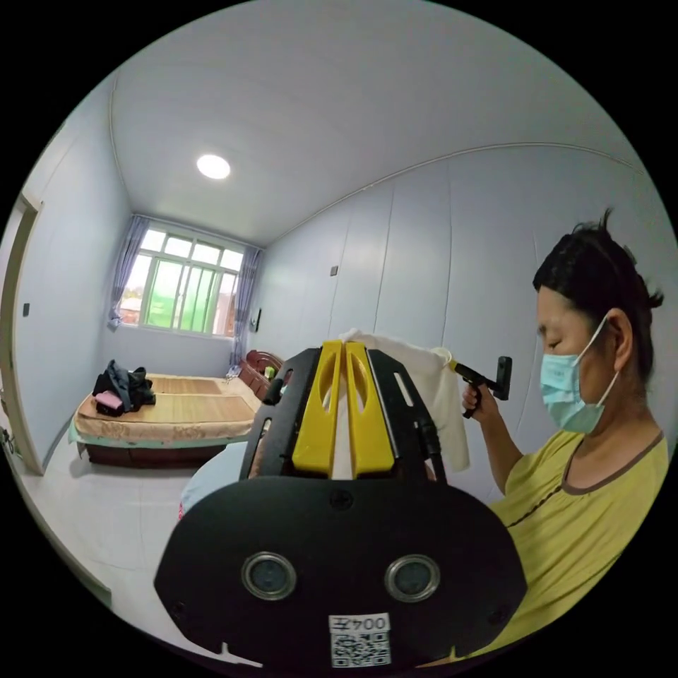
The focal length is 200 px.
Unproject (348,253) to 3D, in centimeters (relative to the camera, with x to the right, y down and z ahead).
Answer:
(7.3, -96.1, 195.1)

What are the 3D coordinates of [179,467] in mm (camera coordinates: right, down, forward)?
(-1751, 1307, 1477)

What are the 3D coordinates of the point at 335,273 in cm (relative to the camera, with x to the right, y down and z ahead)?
(-6.9, -77.9, 206.1)

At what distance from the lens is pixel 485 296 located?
1.031 metres

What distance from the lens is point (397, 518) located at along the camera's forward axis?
4.1 cm

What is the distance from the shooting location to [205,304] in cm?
323.6

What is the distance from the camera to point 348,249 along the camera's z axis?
6.425ft

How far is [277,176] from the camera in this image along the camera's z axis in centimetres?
178.5

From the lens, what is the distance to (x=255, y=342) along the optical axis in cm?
343.7

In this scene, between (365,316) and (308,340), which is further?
(308,340)

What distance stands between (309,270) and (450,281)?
68.96 inches

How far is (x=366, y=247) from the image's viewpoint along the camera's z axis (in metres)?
1.784

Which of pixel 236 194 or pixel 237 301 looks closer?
pixel 236 194

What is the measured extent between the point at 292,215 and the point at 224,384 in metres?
2.872

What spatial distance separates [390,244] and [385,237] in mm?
109

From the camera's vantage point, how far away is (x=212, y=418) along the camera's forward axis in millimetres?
1850

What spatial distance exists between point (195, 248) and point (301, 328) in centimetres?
283.7

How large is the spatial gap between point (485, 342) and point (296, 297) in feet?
7.246

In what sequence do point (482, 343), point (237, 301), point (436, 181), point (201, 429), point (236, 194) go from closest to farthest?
point (482, 343)
point (436, 181)
point (201, 429)
point (236, 194)
point (237, 301)

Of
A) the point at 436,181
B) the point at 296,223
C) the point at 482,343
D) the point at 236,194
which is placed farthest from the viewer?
the point at 296,223

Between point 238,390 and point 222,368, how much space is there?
1.008 m

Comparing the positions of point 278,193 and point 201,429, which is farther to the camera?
point 278,193

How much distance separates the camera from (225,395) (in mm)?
2518
